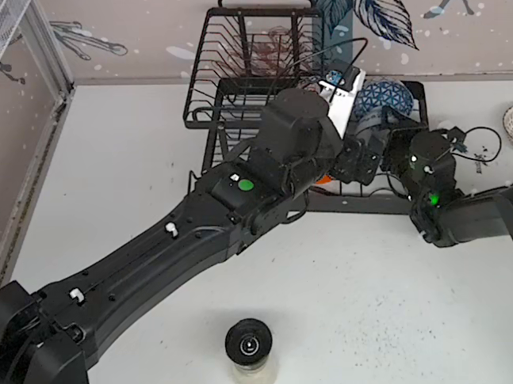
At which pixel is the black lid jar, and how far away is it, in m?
(248, 341), 0.761 m
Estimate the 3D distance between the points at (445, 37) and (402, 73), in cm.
12.1
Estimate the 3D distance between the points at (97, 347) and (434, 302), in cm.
60.5
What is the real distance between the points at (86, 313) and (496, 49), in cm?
104.1
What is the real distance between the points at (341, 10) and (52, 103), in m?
0.665
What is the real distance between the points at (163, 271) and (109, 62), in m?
0.850
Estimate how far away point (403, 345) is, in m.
0.876
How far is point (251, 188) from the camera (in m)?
0.583
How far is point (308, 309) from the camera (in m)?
0.908
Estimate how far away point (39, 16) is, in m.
1.153
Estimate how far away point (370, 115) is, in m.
1.038
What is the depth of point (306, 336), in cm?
88.5
